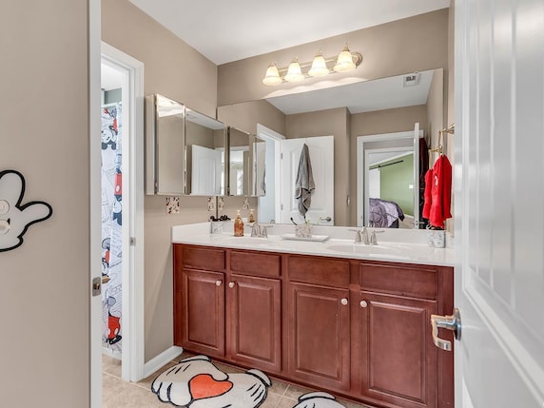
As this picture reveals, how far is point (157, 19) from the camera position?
2.07 m

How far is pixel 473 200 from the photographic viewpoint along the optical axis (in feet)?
1.93

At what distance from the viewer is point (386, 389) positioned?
1.60 metres

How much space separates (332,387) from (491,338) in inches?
60.9

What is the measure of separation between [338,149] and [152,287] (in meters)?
1.77

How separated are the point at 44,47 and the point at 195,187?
143 cm

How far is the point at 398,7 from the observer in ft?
6.43

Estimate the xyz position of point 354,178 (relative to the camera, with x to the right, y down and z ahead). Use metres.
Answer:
(0.64, -0.20, 2.26)

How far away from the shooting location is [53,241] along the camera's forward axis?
0.98 meters

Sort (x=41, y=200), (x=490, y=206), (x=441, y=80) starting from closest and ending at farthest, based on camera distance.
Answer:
(x=490, y=206) → (x=41, y=200) → (x=441, y=80)

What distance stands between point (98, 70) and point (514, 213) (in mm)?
1357

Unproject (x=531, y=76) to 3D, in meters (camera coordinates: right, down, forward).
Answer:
(0.31, -0.15, 0.35)

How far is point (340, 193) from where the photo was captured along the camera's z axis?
231 cm

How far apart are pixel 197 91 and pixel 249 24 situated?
28.1 inches

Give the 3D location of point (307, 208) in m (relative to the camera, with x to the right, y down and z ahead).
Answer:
(0.30, 0.04, 2.44)

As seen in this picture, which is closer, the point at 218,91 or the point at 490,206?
the point at 490,206

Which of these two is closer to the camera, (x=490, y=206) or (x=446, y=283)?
(x=490, y=206)

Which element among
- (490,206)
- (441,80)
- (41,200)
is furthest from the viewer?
(441,80)

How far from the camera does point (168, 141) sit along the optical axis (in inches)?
82.8

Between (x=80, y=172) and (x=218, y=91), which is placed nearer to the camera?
(x=80, y=172)

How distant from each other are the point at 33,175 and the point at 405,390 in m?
1.96

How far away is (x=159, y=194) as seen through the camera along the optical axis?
203 cm

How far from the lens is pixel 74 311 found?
1.04 m
